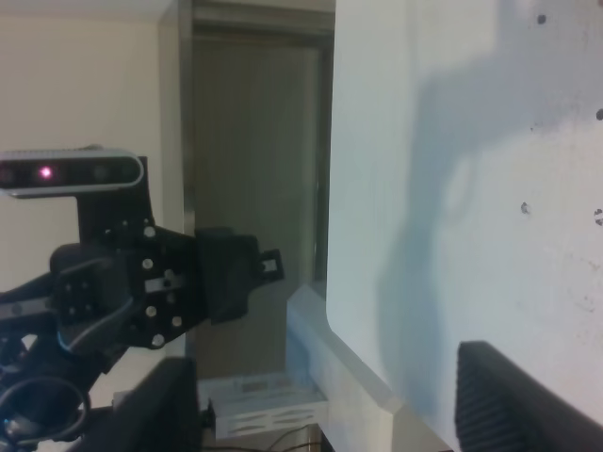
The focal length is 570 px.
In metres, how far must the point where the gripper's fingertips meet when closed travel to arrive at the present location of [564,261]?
0.349

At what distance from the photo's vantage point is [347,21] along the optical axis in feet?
2.484

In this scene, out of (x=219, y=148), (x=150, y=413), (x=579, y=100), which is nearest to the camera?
(x=150, y=413)

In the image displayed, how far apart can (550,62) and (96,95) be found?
3.298 feet

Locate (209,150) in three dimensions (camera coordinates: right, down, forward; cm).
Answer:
(-23.8, -19.6, 144.6)

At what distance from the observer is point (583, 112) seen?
0.393 meters

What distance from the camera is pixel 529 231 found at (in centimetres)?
45.0

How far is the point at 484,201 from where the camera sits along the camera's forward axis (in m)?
0.499

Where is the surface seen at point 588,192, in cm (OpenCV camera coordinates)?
(19.3, -2.4, 39.3)

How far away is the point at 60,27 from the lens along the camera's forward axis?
3.786 ft

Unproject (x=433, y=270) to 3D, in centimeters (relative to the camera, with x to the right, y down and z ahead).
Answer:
(13.2, 4.4, 58.3)

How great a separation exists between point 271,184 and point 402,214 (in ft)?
3.009

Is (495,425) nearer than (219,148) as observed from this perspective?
Yes

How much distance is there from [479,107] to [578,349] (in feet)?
0.707

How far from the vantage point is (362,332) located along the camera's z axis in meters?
0.760

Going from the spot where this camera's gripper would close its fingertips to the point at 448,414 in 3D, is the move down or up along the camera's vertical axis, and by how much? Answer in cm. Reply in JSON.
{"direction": "down", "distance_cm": 15.5}

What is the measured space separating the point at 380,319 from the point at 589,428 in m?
0.632

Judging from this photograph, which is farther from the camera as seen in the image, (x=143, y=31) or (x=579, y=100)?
(x=143, y=31)

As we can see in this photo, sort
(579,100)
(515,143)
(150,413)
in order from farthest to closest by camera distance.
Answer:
(515,143) > (579,100) > (150,413)

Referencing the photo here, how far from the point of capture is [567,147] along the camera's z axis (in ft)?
1.340

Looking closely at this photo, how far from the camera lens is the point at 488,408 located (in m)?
0.101

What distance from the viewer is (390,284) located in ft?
2.220

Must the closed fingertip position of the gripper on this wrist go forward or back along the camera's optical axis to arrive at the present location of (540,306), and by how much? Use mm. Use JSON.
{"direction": "forward", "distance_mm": 322}

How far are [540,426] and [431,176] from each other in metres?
0.510

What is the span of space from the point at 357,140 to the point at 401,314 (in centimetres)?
23.4

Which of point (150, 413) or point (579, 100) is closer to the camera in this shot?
point (150, 413)

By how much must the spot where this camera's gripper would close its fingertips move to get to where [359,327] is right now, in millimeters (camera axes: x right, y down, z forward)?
(72, 104, 649)
